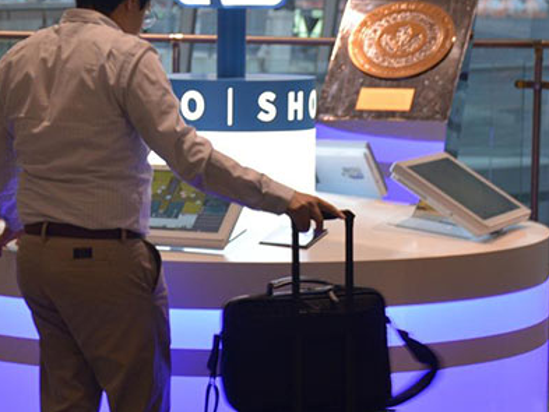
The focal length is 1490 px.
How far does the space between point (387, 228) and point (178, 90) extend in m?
0.74

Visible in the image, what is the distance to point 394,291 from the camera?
3.56 meters

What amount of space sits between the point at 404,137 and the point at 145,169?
2566 mm

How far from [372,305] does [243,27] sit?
159cm

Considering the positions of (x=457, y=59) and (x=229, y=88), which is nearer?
(x=229, y=88)

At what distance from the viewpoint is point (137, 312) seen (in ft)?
10.5

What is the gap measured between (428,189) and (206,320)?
789 mm

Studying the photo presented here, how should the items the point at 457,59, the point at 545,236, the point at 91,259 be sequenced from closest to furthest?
1. the point at 91,259
2. the point at 545,236
3. the point at 457,59

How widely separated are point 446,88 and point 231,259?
230 cm

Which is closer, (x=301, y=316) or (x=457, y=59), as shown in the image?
(x=301, y=316)

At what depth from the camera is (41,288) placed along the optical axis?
3203 mm

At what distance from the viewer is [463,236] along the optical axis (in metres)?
3.88

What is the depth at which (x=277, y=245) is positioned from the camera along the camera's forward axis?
12.2ft

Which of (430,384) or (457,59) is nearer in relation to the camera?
(430,384)

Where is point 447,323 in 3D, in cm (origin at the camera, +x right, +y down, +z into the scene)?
(42, 28, 362)

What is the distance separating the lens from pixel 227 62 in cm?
456

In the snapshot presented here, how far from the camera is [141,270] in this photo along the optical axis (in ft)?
10.4

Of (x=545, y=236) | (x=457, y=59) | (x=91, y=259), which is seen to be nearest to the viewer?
(x=91, y=259)

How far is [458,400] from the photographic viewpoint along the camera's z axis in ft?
12.0

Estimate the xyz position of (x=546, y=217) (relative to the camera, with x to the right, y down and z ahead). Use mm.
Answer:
(1233, 52, 6847)

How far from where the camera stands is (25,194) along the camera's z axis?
3239 mm

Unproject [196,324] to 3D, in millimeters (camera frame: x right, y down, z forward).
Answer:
(-186, 282, 3528)

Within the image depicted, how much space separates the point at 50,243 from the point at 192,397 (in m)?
0.59
